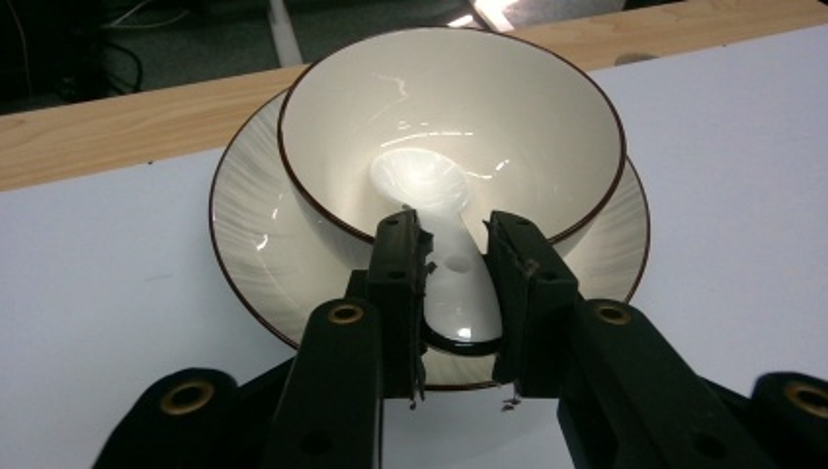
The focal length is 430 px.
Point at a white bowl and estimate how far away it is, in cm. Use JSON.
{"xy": [461, 92], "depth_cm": 18.2}
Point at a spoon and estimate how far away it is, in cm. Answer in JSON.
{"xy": [440, 190], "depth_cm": 16.3}
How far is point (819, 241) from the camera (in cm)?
20.8
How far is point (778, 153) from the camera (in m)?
0.245
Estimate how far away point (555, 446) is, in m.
0.148
